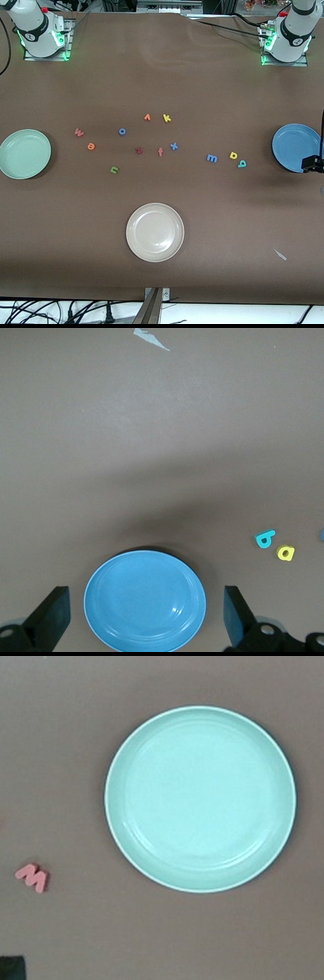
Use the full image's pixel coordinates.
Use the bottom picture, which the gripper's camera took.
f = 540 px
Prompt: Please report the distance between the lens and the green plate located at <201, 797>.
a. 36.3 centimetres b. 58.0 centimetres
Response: b

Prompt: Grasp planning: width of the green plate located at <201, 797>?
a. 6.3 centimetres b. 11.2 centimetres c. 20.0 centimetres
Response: c

